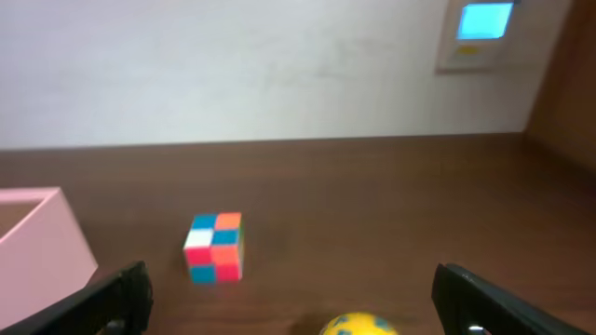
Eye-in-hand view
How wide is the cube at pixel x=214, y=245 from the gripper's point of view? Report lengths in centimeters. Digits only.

5.5

